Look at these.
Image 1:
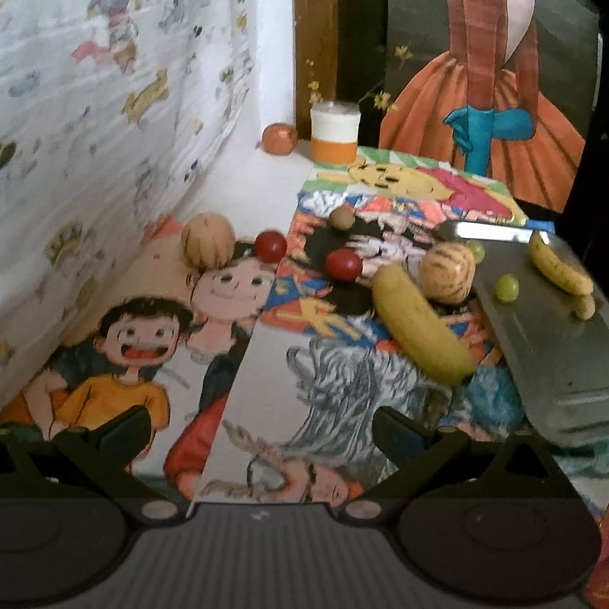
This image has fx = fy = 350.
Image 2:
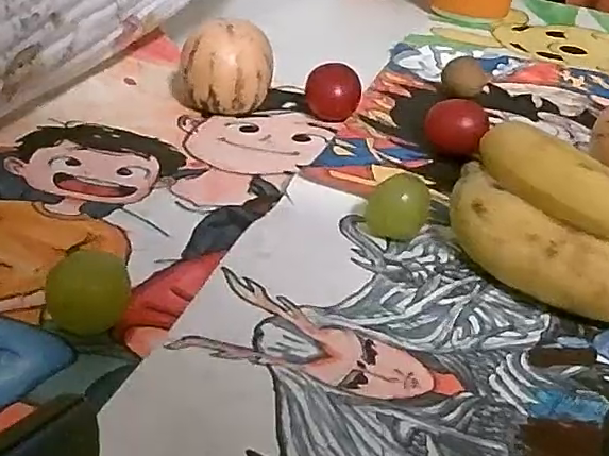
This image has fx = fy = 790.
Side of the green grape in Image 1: right.
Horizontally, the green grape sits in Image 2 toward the right.
